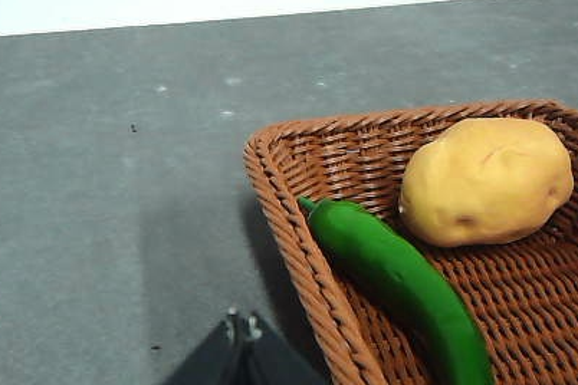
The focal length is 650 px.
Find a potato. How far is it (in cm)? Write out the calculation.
Position in the image: (485, 183)
Edge pixels: (401, 186), (570, 175)
Size in the image = √((570 - 401)² + (186 - 175)²) = 169 px
Actual size ≈ 8.2 cm
Depth = focal length · actual size / size in the image = 650 · 8.2 / 169 = 31.5 cm
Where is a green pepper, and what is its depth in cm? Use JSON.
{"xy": [393, 273], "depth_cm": 28.3}
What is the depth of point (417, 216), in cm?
32.3
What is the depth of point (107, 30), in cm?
72.8
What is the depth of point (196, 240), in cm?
37.6
